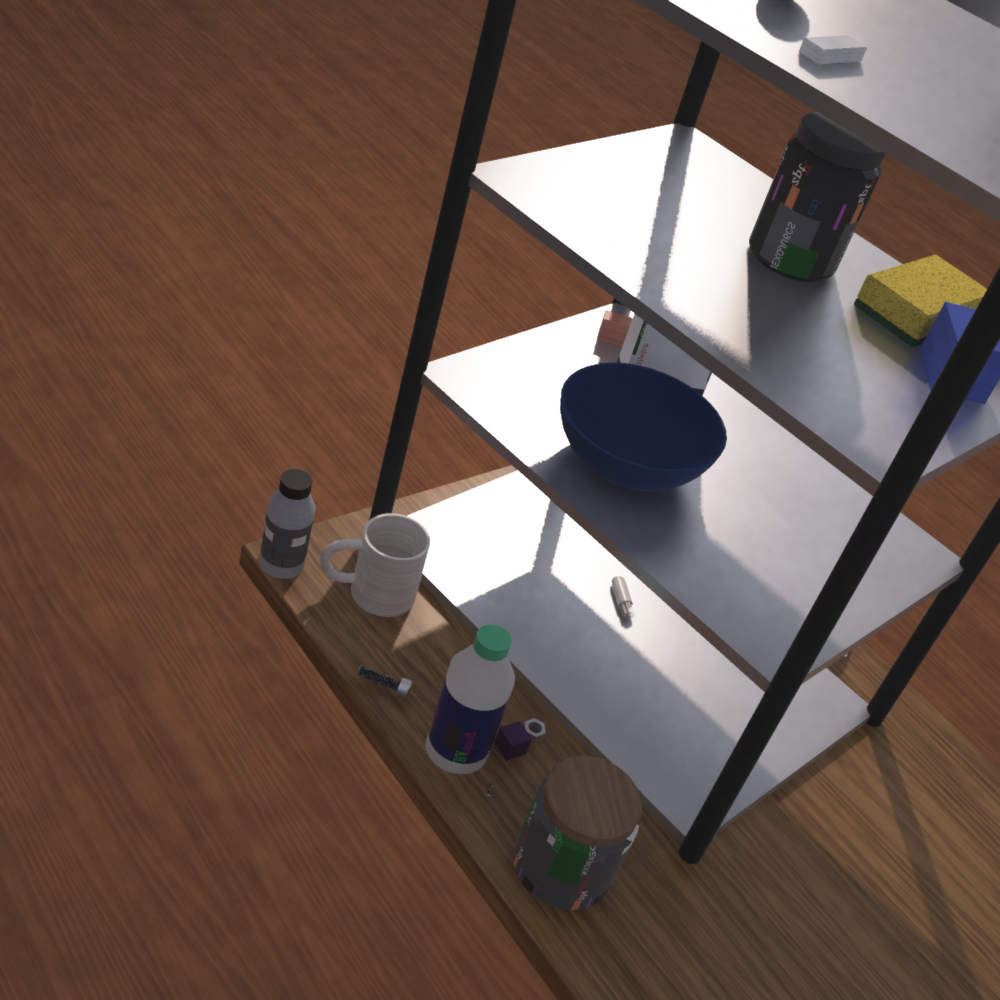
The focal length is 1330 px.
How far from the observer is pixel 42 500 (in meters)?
2.37

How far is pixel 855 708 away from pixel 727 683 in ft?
0.45

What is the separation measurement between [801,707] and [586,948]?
0.38m

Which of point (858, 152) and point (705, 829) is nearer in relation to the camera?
point (858, 152)

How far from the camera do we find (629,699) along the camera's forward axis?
1.28 meters

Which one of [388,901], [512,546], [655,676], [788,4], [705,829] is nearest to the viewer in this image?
[788,4]

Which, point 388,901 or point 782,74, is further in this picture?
point 388,901

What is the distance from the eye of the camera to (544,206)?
1.10 meters

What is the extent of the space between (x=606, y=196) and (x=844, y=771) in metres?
0.60

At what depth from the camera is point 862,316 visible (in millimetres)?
1083

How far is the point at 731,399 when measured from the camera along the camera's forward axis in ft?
4.38

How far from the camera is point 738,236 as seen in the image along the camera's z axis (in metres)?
1.14

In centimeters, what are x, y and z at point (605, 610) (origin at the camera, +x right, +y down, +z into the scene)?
(10.9, 11.4, 136.9)

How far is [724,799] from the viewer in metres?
1.11

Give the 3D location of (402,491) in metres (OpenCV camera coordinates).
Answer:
(-0.193, -0.017, 2.619)

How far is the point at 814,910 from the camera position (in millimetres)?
1162

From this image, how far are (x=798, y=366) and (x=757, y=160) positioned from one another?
343.2cm
